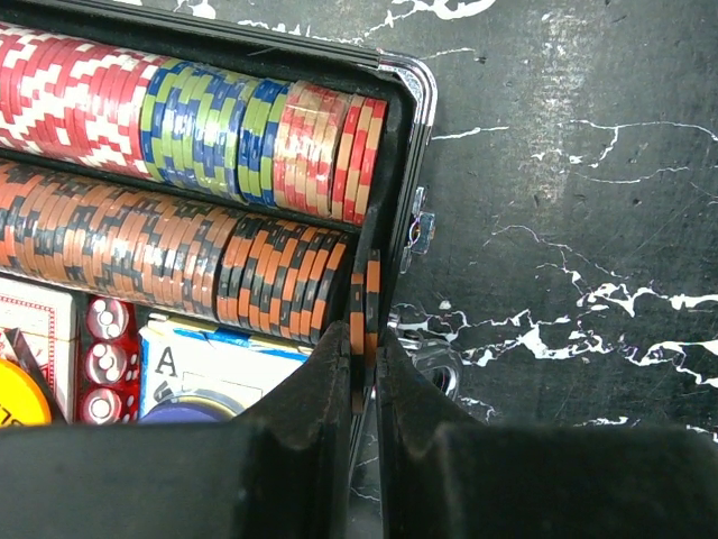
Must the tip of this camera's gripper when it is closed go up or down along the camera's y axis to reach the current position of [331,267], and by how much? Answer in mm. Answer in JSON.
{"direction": "up", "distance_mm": 20}

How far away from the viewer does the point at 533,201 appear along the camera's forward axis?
7.11 inches

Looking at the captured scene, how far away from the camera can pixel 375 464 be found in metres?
0.215

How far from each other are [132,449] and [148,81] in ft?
0.449

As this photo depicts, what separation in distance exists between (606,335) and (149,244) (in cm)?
17.2

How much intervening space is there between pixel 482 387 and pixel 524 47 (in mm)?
132

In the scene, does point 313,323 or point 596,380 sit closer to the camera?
point 313,323

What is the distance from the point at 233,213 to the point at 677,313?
0.171 metres

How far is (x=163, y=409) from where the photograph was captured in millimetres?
179

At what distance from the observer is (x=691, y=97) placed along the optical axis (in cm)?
16.5

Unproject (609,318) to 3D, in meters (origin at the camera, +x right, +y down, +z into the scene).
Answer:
(0.099, 0.019, 0.188)

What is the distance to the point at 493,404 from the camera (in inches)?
7.99

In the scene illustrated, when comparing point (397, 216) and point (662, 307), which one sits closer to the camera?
point (397, 216)

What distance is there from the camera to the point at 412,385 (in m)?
0.092

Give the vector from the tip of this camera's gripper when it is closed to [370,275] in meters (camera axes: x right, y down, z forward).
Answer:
(0.002, -0.018, -0.023)

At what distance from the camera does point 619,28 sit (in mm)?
163

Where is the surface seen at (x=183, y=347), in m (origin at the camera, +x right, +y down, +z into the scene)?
(-0.065, 0.029, 0.180)

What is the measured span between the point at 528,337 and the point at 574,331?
0.71 inches

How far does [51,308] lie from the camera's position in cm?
18.7

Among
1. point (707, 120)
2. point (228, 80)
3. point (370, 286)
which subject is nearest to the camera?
point (370, 286)

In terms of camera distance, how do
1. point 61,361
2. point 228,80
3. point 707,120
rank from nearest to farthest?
point 228,80 → point 707,120 → point 61,361

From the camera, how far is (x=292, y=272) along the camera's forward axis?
0.151 metres

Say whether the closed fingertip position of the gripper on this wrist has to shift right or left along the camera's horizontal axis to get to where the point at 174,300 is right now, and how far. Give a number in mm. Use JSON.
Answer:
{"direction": "left", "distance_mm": 61}

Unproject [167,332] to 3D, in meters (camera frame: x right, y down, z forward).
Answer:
(-0.070, 0.023, 0.180)

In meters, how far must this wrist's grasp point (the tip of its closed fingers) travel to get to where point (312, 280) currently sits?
0.022

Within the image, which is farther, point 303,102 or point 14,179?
point 14,179

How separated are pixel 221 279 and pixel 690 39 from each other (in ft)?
0.577
